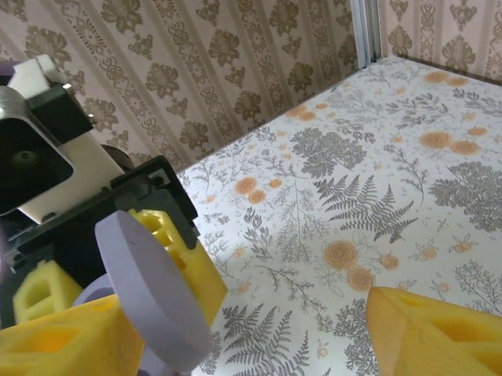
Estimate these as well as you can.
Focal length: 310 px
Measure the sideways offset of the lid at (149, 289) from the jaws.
2.7 cm to the left
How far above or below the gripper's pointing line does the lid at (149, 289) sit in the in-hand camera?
1.6 cm up
